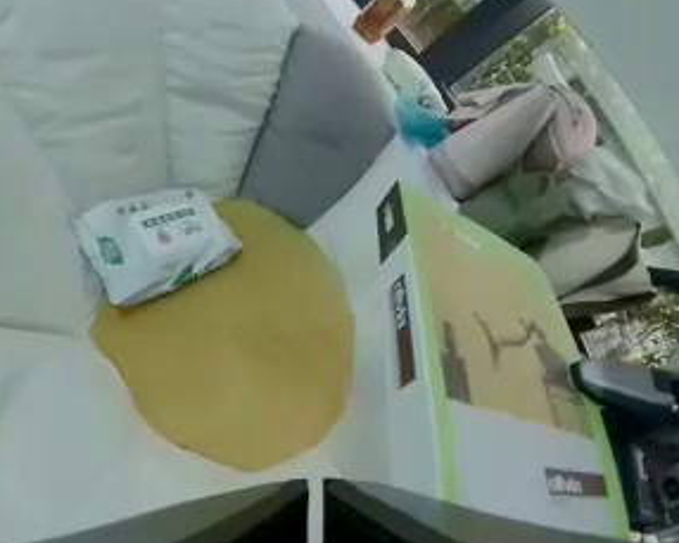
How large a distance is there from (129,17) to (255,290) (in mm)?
364

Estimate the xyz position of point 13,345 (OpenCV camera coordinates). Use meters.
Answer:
(-0.255, 0.052, 0.215)

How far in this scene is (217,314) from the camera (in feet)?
1.347

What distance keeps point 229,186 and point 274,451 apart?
39.1cm

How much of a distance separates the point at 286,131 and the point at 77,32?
32.8cm

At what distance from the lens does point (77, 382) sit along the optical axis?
22.7 cm

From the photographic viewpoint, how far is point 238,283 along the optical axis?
1.501 ft

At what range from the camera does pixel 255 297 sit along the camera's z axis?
0.463 m

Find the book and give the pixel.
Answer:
(495, 356)

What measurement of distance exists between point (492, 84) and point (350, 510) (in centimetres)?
119.0

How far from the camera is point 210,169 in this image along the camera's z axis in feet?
1.638

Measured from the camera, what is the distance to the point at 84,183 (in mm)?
330

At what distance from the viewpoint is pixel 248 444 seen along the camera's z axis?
344 millimetres

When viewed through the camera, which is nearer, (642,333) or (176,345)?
(176,345)

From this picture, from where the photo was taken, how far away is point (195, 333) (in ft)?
1.236

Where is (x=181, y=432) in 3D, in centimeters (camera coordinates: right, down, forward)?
(-15.0, 15.3, 30.2)

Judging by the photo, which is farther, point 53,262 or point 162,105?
point 162,105

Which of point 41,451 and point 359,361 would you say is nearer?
point 41,451
